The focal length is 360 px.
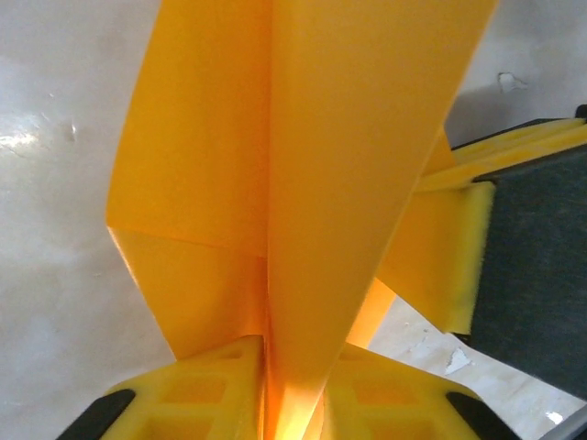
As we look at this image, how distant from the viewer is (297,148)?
6.3cm

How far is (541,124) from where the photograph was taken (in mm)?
103

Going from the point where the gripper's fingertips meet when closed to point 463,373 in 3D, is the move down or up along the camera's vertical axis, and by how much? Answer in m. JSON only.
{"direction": "down", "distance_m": 0.035}

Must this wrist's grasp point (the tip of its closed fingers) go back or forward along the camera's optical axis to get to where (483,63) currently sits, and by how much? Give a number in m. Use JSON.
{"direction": "forward", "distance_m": 0.023}

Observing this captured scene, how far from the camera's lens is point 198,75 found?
7.7 cm

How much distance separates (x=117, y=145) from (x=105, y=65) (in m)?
0.02

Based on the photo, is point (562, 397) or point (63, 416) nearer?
point (63, 416)

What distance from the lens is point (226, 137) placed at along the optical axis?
0.08 meters

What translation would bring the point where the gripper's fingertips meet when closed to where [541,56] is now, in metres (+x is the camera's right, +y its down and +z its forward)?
(0.089, -0.093, 0.033)

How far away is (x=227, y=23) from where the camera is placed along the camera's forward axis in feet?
0.25

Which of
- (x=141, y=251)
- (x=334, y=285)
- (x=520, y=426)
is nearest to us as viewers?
(x=334, y=285)

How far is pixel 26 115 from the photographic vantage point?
0.07m

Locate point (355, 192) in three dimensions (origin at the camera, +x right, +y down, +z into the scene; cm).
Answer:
(1.1, -0.5, 5.8)

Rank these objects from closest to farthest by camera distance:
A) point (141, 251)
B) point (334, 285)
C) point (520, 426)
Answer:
point (334, 285) < point (141, 251) < point (520, 426)

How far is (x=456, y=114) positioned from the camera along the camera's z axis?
0.387ft

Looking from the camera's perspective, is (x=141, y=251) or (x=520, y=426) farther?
(x=520, y=426)

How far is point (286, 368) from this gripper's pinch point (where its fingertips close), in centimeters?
1.8

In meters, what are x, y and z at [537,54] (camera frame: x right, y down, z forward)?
(0.088, -0.059, 0.125)

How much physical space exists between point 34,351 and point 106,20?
0.251 ft

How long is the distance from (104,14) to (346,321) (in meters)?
0.08

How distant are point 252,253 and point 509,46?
110 millimetres

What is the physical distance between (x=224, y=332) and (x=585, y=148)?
8.7 cm

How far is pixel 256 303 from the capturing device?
92mm

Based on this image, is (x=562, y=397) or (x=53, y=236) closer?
(x=53, y=236)

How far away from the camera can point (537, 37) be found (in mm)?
123

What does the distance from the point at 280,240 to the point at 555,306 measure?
0.06m

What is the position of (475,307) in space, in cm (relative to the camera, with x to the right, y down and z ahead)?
(3.9, 1.7, 7.3)
